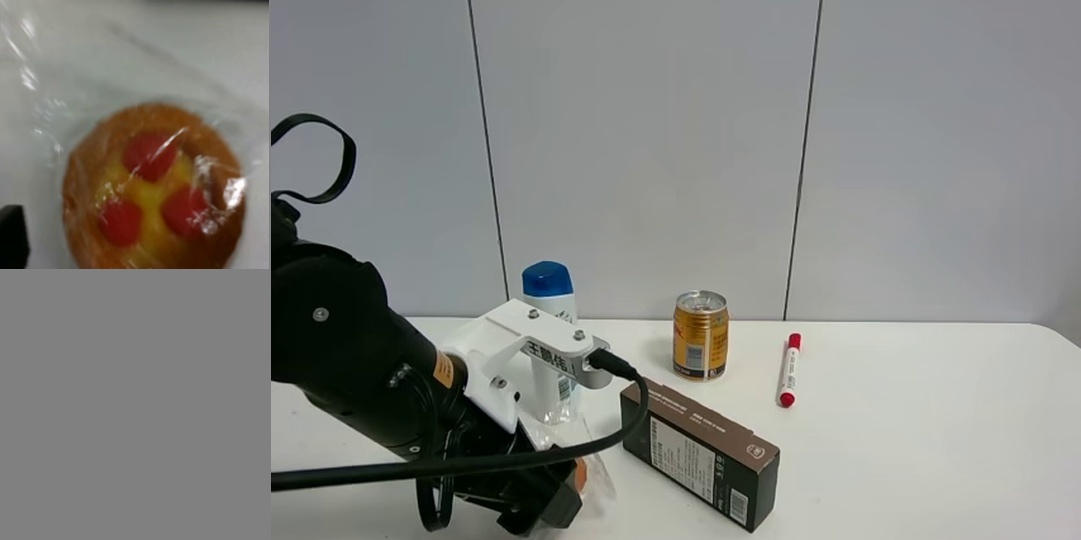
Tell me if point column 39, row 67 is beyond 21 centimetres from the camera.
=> no
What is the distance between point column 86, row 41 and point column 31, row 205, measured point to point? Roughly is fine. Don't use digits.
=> eight centimetres
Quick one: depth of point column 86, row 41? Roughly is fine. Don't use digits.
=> sixteen centimetres
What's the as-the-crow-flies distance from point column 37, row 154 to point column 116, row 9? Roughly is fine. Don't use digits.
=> seven centimetres
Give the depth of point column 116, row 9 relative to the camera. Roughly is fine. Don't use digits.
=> sixteen centimetres
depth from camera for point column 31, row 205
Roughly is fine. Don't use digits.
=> fourteen centimetres
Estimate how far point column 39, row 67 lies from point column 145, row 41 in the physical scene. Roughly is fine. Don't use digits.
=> five centimetres
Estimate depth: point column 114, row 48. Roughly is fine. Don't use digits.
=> sixteen centimetres
